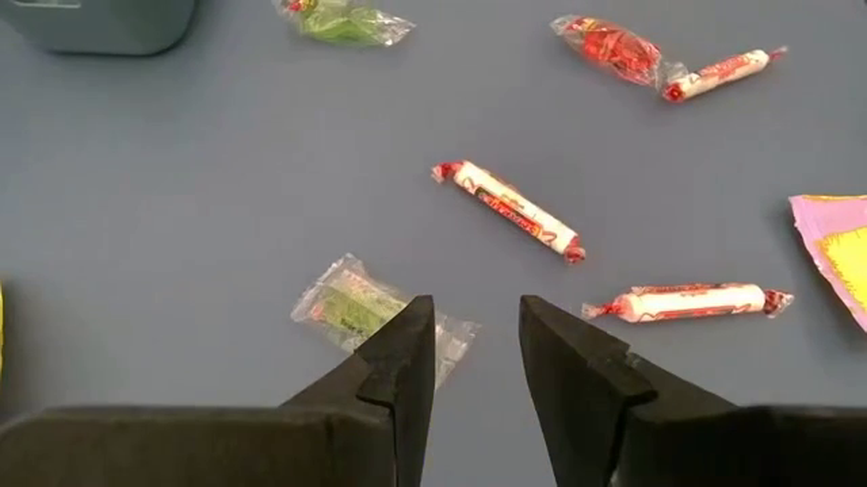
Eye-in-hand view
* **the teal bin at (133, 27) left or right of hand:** Left
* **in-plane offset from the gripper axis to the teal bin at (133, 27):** 0.167 m to the left, 0.086 m up
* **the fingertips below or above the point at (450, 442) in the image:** Above
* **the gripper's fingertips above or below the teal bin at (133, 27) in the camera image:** Below
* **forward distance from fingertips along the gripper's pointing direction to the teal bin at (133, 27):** 0.151 m
